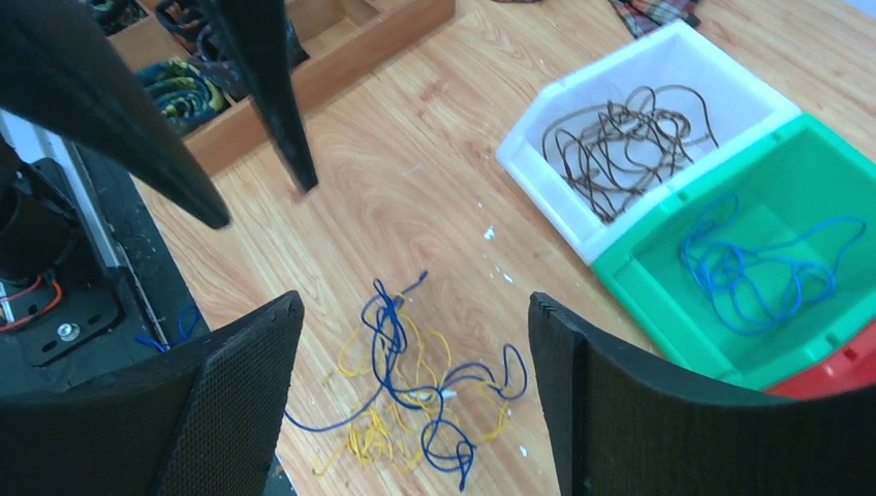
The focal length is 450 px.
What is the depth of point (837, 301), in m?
0.279
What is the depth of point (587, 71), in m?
0.340
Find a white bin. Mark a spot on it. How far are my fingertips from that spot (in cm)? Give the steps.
Where the fingertips would meet: at (416, 304), depth ≈ 14.9 cm
White bin: at (670, 57), depth ≈ 36.6 cm
Forward = object depth − fingertip depth = 36.6 − 14.9 = 21.7 cm
Right of the fingertips ≈ 20.3 cm
Down from the fingertips ≈ -17.6 cm
Total distance = √(forward² + right² + down²) = √(21.7² + 20.3² + (-17.6)²) = 34.5 cm
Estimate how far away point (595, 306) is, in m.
0.340
